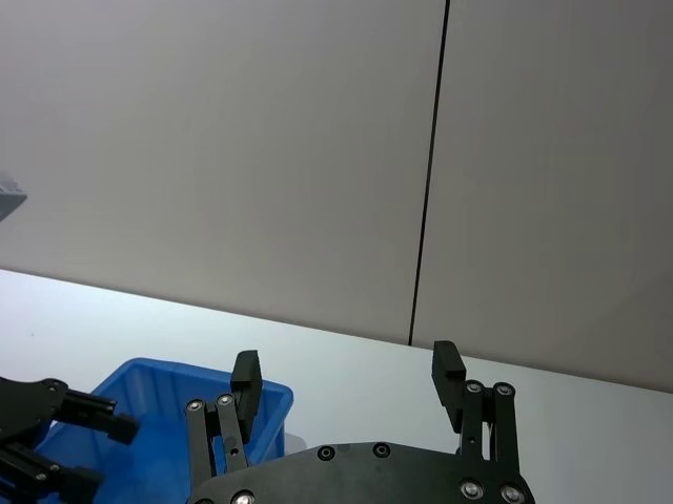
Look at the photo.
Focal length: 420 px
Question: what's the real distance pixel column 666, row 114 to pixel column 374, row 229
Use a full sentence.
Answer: Pixel column 666, row 114 and pixel column 374, row 229 sit about 12.3 in from each other.

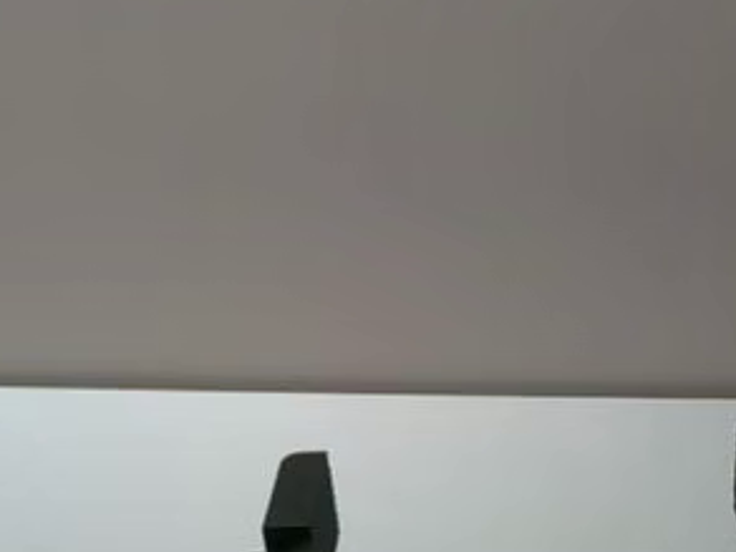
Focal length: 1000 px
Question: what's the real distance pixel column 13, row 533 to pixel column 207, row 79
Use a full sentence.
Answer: Pixel column 13, row 533 and pixel column 207, row 79 sit about 8.1 in from each other.

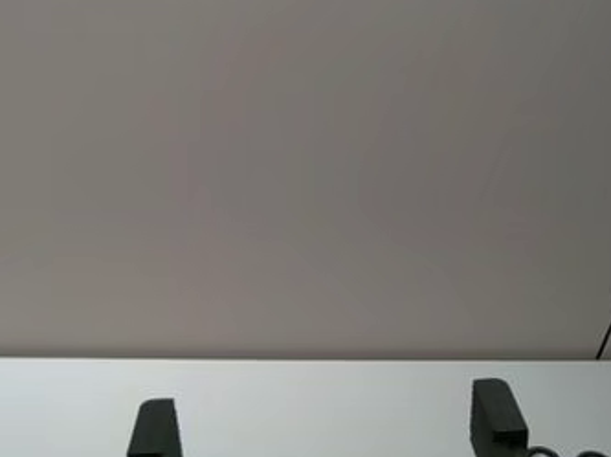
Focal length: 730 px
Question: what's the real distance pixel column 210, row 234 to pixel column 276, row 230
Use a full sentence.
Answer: Pixel column 210, row 234 and pixel column 276, row 230 sit about 1.8 in from each other.

